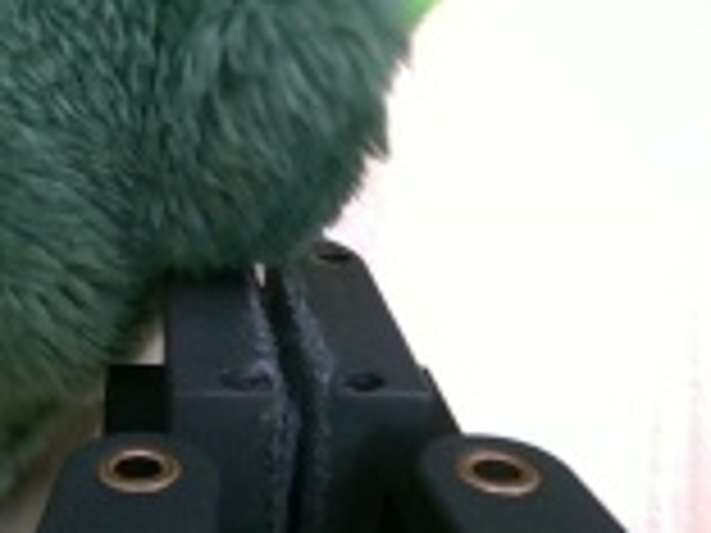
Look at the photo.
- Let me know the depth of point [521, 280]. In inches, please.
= 6.2
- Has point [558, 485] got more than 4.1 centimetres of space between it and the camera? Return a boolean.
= True
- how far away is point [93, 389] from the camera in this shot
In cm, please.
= 9.4
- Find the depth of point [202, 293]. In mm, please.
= 93
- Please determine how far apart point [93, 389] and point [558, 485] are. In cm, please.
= 4.4
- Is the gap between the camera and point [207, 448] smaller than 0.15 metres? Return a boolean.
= True
